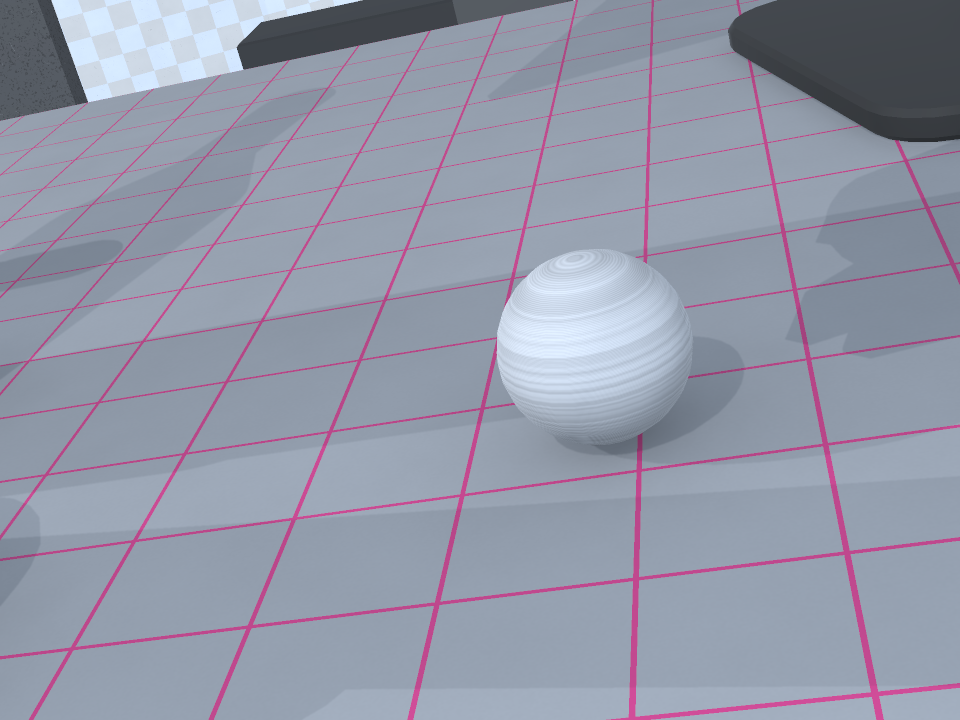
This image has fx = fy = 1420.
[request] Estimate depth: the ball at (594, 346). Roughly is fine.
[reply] The camera sees the ball at (594, 346) at a depth of 27 centimetres.
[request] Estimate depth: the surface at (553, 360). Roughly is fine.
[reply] The camera sees the surface at (553, 360) at a depth of 27 centimetres.
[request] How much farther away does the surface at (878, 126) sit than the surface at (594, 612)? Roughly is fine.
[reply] Compared with the surface at (594, 612), the surface at (878, 126) is farther from the lens by 17 centimetres.
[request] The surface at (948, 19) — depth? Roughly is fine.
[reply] The camera is separated from the surface at (948, 19) by 47 centimetres.
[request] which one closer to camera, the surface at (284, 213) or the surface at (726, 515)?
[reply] For the surface at (284, 213) versus the surface at (726, 515), closer to the camera is the surface at (726, 515).
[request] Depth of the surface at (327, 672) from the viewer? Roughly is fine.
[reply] In camera coordinates, the surface at (327, 672) has a depth of 25 centimetres.
